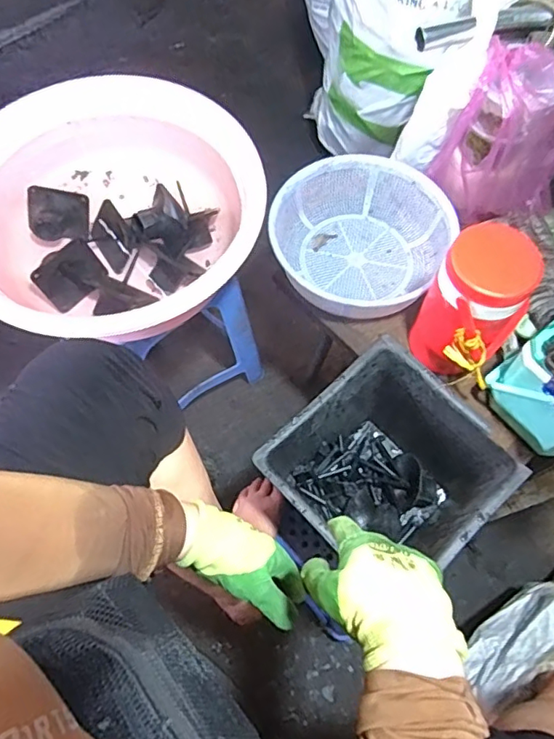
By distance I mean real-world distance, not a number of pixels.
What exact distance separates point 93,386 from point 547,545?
1040mm

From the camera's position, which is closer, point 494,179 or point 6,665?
point 6,665

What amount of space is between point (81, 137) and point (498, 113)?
61.8 centimetres

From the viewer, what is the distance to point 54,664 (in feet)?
1.124

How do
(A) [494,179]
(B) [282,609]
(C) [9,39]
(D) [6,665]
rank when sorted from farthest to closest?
(C) [9,39] → (A) [494,179] → (B) [282,609] → (D) [6,665]

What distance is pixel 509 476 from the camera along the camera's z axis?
66.2 cm

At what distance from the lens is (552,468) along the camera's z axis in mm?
763

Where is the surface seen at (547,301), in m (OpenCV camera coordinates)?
(0.379, -0.095, 0.772)

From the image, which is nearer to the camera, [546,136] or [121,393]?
[121,393]

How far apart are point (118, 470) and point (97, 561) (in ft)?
0.332

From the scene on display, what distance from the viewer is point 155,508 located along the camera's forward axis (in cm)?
46.0

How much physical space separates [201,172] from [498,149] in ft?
1.428

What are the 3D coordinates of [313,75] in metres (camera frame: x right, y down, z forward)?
(0.107, -0.861, 1.614)

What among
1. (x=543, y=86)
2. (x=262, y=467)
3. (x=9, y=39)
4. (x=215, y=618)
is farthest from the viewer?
(x=9, y=39)

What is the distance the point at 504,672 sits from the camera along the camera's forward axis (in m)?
0.774

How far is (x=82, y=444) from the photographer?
50.2cm

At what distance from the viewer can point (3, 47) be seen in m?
1.624

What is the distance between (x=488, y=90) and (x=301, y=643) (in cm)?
98.3

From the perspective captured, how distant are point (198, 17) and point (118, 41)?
268mm

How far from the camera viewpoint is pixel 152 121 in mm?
849

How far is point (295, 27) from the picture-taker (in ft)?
5.521

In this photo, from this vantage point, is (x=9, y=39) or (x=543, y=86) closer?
(x=543, y=86)

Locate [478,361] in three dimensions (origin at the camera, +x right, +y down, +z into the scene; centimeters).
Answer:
(25.1, -1.0, 68.5)
